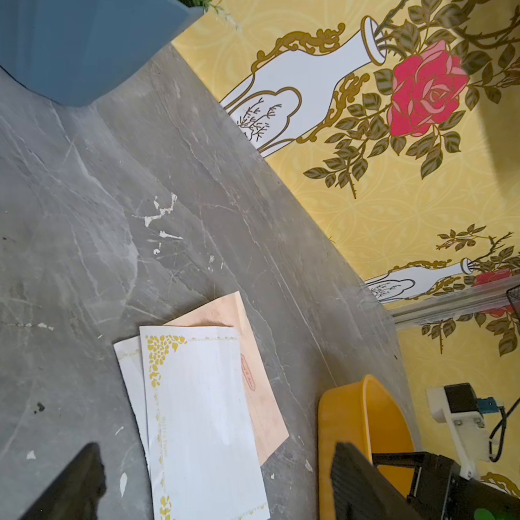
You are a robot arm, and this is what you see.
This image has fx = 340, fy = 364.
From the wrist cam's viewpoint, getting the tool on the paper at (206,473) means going down.
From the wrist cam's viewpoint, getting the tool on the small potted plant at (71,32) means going up.
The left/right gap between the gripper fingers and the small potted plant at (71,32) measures 0.083 m left.
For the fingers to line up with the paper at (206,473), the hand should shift 0.005 m left.
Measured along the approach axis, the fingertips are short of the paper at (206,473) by 0.092 m.
